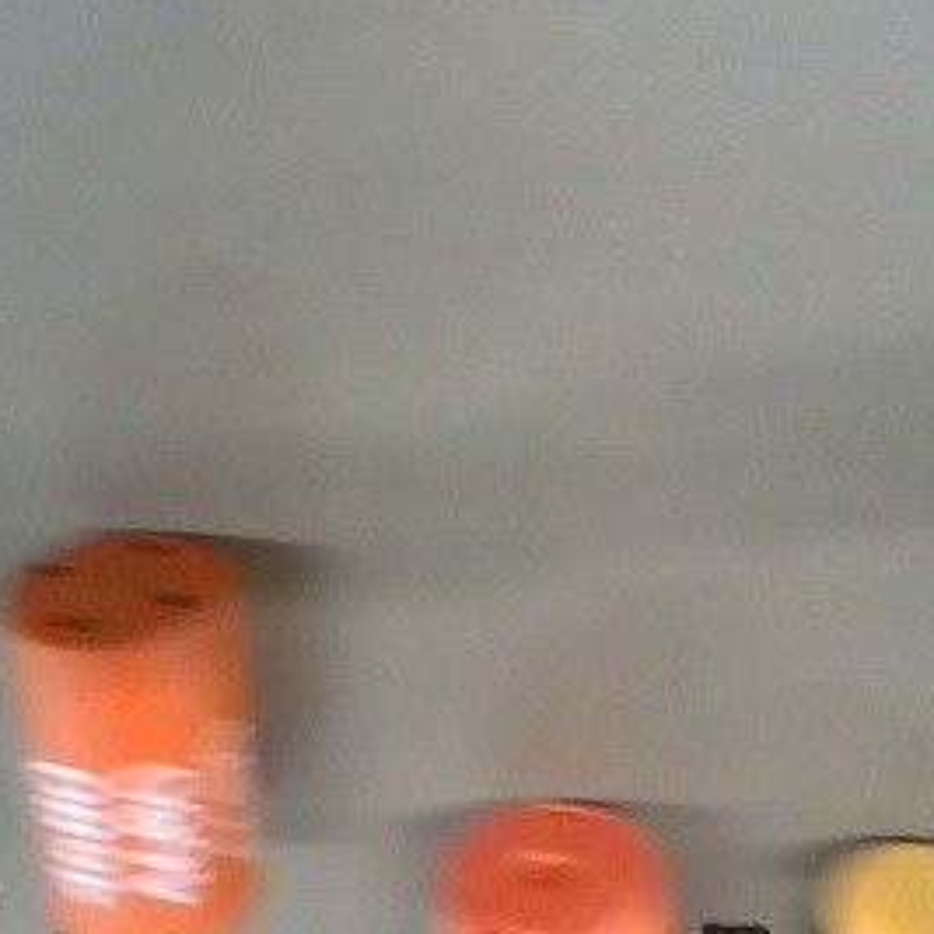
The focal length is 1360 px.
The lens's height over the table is 24.1 cm.
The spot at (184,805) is 3.6 cm above the table.
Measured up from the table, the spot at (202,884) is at 3.6 cm.
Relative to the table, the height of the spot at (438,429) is 0.0 cm.
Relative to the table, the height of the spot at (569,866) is 1.8 cm.
